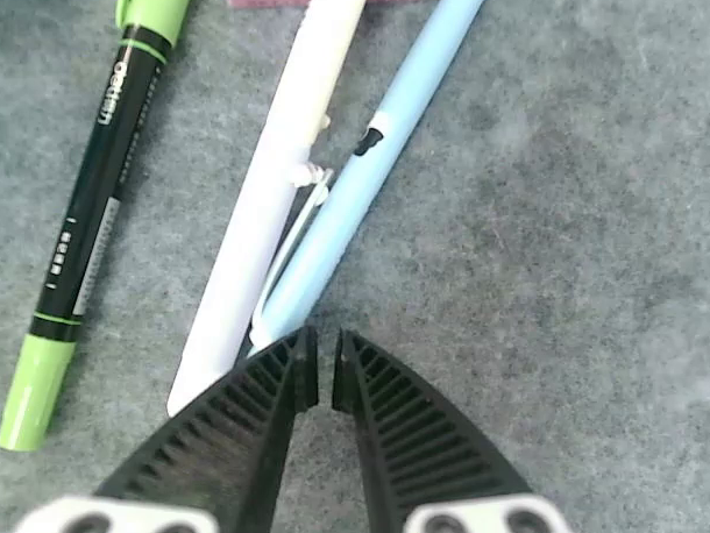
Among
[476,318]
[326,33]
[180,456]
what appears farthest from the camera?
[476,318]

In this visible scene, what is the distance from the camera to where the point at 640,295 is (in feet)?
0.490

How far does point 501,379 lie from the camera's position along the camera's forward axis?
14.2cm

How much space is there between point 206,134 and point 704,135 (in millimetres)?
141

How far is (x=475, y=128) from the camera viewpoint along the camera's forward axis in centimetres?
14.4

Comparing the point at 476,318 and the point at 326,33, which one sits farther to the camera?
the point at 476,318

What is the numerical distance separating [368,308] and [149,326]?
0.054m

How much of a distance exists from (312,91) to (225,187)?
0.111 ft

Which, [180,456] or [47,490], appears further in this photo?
[47,490]

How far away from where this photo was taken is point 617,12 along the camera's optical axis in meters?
0.152

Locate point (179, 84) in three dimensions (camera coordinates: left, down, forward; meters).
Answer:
(0.045, -0.046, 0.133)

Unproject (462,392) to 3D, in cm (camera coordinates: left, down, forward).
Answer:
(-2.8, 3.3, 14.0)

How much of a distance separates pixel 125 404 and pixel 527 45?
14.1 centimetres

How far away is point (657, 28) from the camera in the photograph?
0.153 m

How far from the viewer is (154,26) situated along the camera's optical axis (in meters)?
0.121

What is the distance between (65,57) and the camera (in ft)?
0.421

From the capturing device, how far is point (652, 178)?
0.152 m

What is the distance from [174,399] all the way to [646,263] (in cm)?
13.0

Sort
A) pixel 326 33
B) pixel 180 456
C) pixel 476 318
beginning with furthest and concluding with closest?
pixel 476 318, pixel 326 33, pixel 180 456

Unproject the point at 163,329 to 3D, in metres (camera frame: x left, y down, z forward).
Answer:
(0.047, 0.016, 0.129)

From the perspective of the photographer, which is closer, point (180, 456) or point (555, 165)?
point (180, 456)

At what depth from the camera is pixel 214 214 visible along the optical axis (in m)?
0.133

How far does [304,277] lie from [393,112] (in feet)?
0.154
